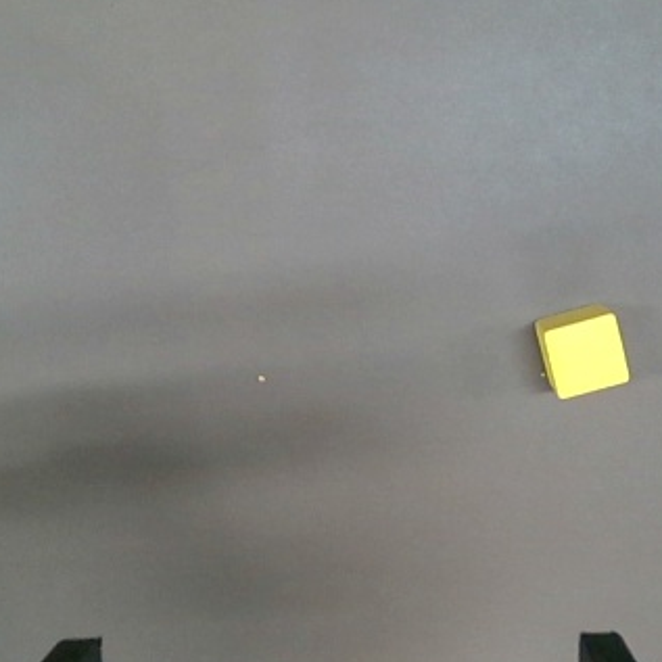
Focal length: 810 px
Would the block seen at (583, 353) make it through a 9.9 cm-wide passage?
yes
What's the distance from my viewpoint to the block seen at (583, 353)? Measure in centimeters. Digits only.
54.4
